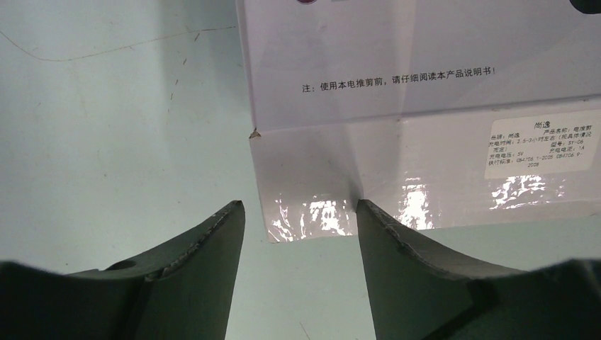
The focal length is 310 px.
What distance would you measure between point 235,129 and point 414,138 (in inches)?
5.64

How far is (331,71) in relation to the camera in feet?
0.434

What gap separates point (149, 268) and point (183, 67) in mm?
193

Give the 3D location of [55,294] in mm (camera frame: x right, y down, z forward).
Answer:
(-33, 16, 40)

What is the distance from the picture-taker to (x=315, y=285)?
25.9 cm

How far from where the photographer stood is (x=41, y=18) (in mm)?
218

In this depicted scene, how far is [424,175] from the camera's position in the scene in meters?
0.141

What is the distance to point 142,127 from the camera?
0.762 ft

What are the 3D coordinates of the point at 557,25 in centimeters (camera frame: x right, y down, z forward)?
(11.3, -6.4, 13.4)

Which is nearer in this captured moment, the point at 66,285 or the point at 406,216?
the point at 66,285

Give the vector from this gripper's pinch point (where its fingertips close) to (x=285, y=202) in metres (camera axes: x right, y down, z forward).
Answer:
(-0.007, -0.004, -0.007)

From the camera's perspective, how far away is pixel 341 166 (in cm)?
13.7

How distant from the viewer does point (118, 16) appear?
21.9 cm

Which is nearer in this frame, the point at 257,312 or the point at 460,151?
the point at 460,151

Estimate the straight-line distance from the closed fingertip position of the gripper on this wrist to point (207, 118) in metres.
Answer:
0.124

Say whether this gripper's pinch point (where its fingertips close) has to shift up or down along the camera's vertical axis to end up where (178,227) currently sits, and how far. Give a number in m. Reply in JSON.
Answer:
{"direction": "down", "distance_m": 0.028}

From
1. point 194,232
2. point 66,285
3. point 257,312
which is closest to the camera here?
point 66,285

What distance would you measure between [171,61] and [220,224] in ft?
0.555

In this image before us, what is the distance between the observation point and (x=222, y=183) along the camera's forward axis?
24.1 centimetres

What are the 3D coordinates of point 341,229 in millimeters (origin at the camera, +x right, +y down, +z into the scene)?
(19, 29, 149)

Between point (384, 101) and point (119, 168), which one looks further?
point (119, 168)

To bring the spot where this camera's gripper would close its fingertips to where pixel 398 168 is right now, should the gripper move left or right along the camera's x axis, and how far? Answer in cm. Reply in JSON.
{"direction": "right", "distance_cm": 4.5}

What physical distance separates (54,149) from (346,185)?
9.16 inches

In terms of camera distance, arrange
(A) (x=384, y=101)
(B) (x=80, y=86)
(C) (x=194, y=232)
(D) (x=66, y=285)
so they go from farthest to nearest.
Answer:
(B) (x=80, y=86), (A) (x=384, y=101), (C) (x=194, y=232), (D) (x=66, y=285)

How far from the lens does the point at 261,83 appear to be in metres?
0.132

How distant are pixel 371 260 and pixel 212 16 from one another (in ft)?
0.660

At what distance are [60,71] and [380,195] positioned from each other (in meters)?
0.246
